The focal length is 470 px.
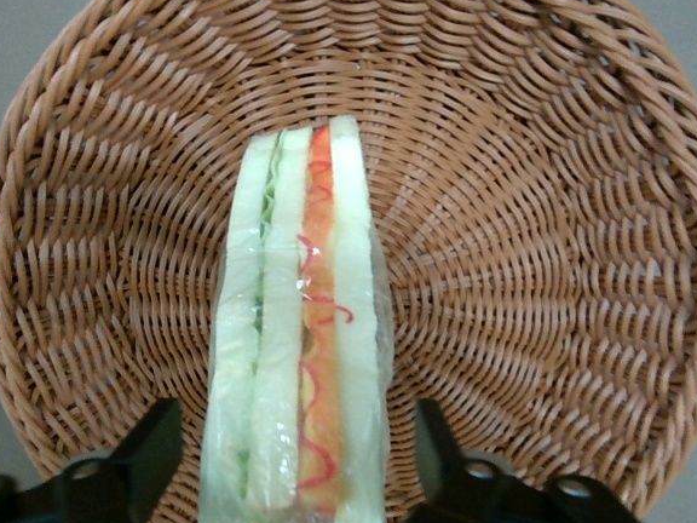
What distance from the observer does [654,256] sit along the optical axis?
0.189 m

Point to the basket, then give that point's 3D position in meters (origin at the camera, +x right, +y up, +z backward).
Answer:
[526,208], at (0.079, 0.023, -0.210)

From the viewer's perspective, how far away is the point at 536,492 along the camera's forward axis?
10.9cm

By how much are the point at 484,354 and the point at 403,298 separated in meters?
0.049

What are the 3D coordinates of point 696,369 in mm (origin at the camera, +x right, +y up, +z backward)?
(130, -40, -178)

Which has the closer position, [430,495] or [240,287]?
[430,495]

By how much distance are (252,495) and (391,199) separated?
13.5 centimetres

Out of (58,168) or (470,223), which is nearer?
(58,168)

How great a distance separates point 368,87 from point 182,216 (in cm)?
10.2

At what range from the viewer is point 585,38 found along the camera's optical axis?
163 mm

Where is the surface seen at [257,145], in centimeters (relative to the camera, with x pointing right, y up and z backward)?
(-3.6, 4.6, -18.6)

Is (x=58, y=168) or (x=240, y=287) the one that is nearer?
(x=240, y=287)

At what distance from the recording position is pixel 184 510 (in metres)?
0.219

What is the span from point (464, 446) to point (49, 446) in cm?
19.1

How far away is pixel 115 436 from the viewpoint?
0.216 m

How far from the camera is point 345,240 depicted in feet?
0.503

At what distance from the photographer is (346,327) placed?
0.140 m

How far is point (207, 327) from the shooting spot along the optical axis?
0.225 meters
